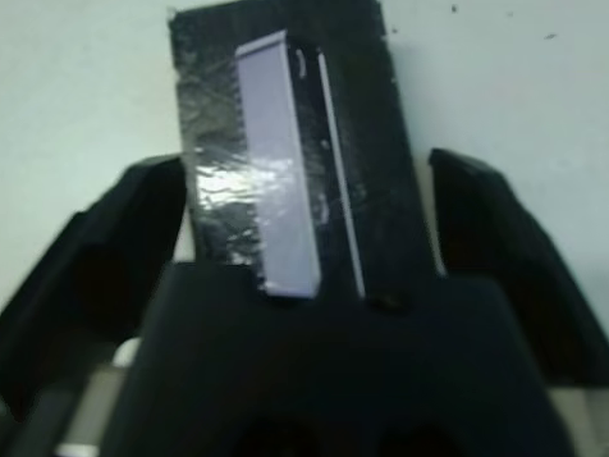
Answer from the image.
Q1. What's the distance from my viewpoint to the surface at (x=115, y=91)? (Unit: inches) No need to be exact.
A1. roughly 5 in

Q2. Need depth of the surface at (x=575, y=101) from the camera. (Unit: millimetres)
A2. roughly 111 mm

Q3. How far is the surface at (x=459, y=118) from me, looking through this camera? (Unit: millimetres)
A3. roughly 112 mm

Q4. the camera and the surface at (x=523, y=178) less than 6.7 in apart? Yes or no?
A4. yes

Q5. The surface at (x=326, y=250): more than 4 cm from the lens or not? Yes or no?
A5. yes

